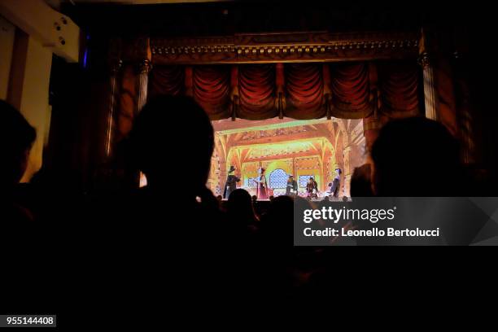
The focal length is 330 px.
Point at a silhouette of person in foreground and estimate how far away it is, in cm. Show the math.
Position in the image: (165, 210)
Edge pixels: (152, 301), (180, 98)
Size in the image = sqrt((180 - 152)^2 + (301 - 98)^2) = 205 px
Physical size: about 51.5 cm
Distance = focal length * physical size / size in the image = 330 * 51.5 / 205 = 82.9 cm
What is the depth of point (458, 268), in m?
0.885
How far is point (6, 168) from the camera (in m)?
0.945
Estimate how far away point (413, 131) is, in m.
0.926
